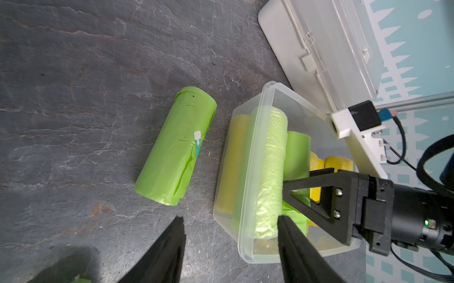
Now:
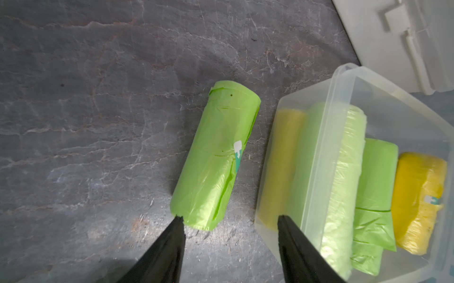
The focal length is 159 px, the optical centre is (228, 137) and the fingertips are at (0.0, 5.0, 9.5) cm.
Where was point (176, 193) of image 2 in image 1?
[142, 174]
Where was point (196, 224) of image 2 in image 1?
[159, 197]
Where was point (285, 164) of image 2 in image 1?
[236, 155]
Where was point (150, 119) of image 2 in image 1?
[121, 112]
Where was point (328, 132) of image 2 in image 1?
[260, 123]
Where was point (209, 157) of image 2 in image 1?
[173, 141]
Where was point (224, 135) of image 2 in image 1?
[186, 125]
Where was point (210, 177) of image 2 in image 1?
[173, 157]
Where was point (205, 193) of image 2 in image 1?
[168, 170]
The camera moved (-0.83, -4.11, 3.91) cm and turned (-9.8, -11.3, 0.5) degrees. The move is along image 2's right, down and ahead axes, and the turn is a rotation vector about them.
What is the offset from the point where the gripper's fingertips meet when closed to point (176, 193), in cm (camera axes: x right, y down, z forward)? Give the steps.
Match in image 1: (142, 174)
Lens distortion: small
Without the rotation = (142, 174) rotated by (9.8, 11.3, -0.5) degrees = (181, 145)
Shift in y = 145 - 193 = -48 px
Pixels from centre = 145 - 137 = 8 px
Depth = (focal length · move down - pixels from centre · move ahead) / shift = (159 · (-4.11) - 8 · 3.91) / (-48) = (-653.49 - 31.28) / (-48) = -684.77 / (-48) = 14.3 cm
Right of the camera ≈ -4.7 cm
Down from the camera ≈ 4.7 cm
From the fingertips = (right, down, depth) - fingertips = (-4.7, 4.7, 14.3) - (0.0, 5.0, 9.5) = (-4.7, -0.3, 4.8) cm
Between the fingers? no
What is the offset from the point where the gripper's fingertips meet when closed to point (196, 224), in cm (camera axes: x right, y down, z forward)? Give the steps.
Match in image 1: (159, 197)
Lens distortion: small
Without the rotation = (159, 197) rotated by (9.8, 11.3, -0.5) degrees = (196, 165)
Shift in y = 165 - 224 = -59 px
Pixels from centre = 165 - 137 = 28 px
Depth = (focal length · move down - pixels from centre · move ahead) / shift = (159 · (-4.11) - 28 · 3.91) / (-59) = (-653.49 - 109.48) / (-59) = -762.97 / (-59) = 12.9 cm
Right of the camera ≈ -2.6 cm
Down from the camera ≈ 6.6 cm
From the fingertips = (right, down, depth) - fingertips = (-2.6, 6.6, 12.9) - (0.0, 5.0, 9.5) = (-2.6, 1.6, 3.4) cm
Between the fingers? no
